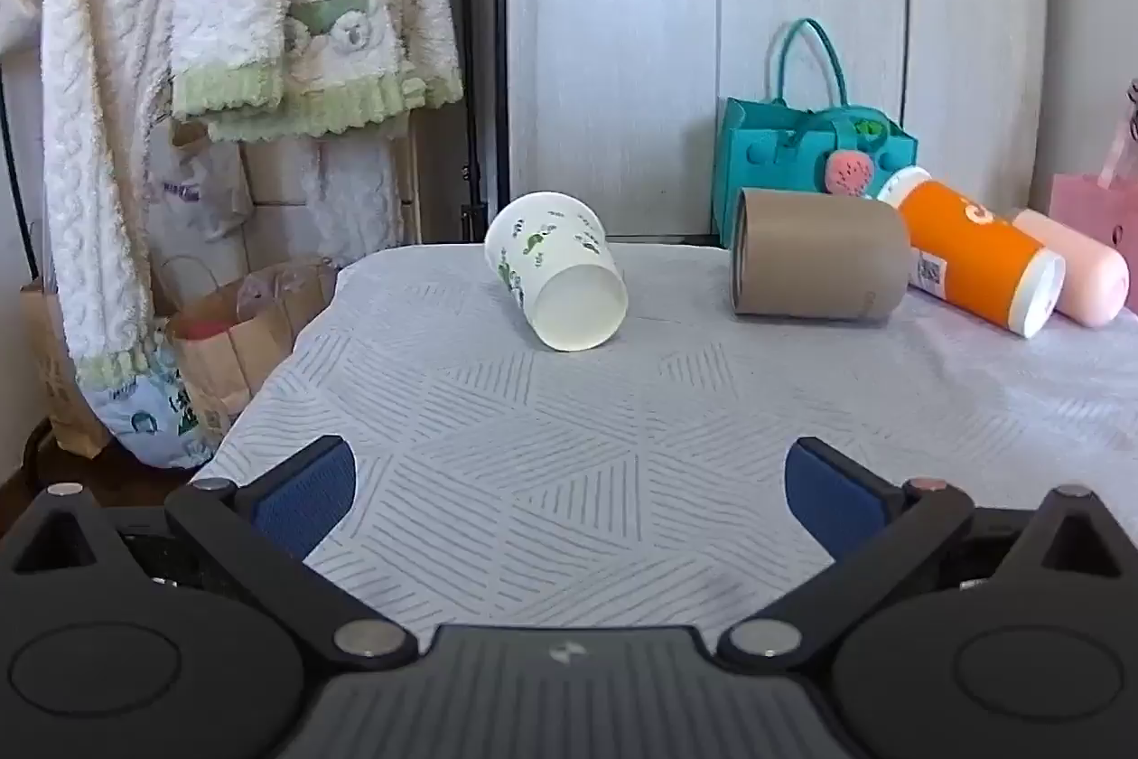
Q: which of the grey patterned cloth at (532, 483) and the white cup at (546, 251) does the camera see from farther away
Reply in plain English.
A: Comparing the grey patterned cloth at (532, 483) with the white cup at (546, 251), the object at greater depth is the white cup.
Q: Hey, how wide's the white cup at (546, 251)? Use inches. Reply in plain English.
A: Side to side, the width of the white cup at (546, 251) is about 2.3 inches.
Q: How far is the teal bag at (772, 145) from me, looking through this camera? Use inches. Reply in plain English.
A: The distance from the camera to the teal bag at (772, 145) is 34.1 inches.
